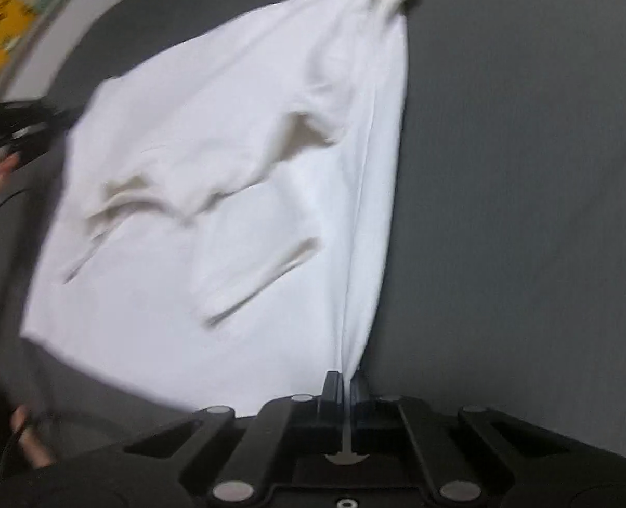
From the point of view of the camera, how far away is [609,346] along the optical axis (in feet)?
0.336

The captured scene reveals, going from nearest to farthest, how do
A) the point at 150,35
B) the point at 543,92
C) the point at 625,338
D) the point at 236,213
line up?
the point at 625,338
the point at 543,92
the point at 236,213
the point at 150,35

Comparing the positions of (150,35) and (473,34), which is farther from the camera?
(150,35)

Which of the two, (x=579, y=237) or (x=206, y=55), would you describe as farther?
(x=206, y=55)

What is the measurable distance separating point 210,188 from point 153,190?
4.8cm

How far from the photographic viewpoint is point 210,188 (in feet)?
0.652

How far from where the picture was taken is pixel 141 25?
424 millimetres

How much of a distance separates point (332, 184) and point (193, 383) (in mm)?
112

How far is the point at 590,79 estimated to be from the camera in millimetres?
132

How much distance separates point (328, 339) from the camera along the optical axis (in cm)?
14.7

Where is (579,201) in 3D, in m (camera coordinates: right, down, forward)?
(0.101, -0.023, 0.122)

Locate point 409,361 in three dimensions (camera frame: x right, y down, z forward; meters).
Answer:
(0.036, 0.040, 0.140)

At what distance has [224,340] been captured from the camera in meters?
0.170

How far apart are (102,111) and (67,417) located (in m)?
0.307

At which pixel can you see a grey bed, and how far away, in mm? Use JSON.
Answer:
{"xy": [575, 164], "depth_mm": 127}

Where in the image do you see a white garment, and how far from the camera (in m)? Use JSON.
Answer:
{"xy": [237, 179], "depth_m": 0.192}

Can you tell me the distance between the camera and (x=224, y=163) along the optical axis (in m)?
0.200

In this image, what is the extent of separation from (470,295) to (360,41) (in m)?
0.144

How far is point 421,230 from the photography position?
0.154 metres
